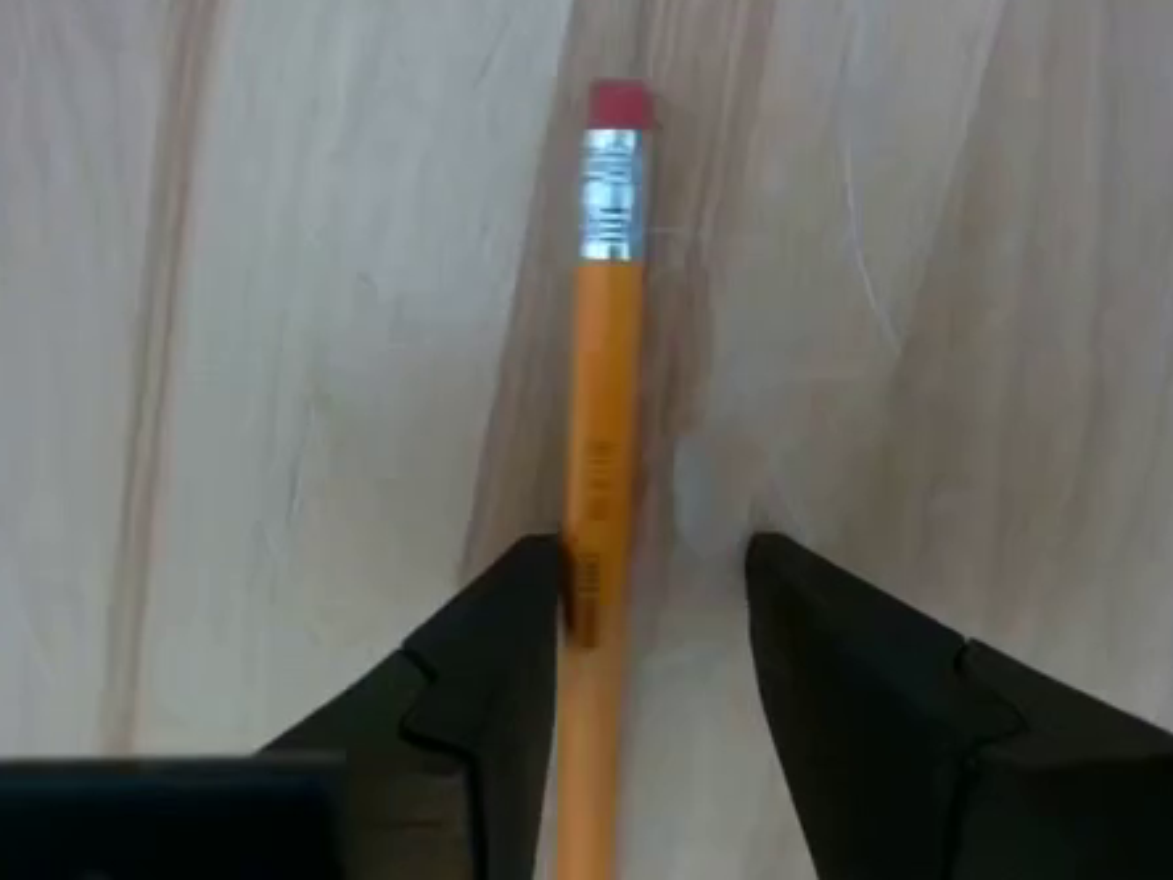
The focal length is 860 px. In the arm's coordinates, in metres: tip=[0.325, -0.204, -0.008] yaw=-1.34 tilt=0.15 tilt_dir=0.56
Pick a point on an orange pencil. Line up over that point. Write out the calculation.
Orange pencil: at (606, 432)
Going straight down, the gripper lands at: (643, 562)
Gap right in the image ≈ -0.005 m
Gap up in the image ≈ 0.020 m
Image right, in the arm's axes = (cos(yaw), sin(yaw)) = (cos(-1.34), sin(-1.34)) = (0.229, -0.973)
Image up, in the arm's axes = (-sin(yaw), cos(yaw)) = (0.973, 0.229)
Move = gap right · image right + gap up · image up = -0.005 · (0.229, -0.973) + 0.020 · (0.973, 0.229) = (0.018, 0.009) m
Target = tip + move = (0.325, -0.204) + (0.018, 0.009) = (0.343, -0.195) m
Length of the move = √(0.018² + 0.009²) = 0.02012 m
Lined up to begin with (within 0.02 m)? 0.02012 ≥ 0.02, so no
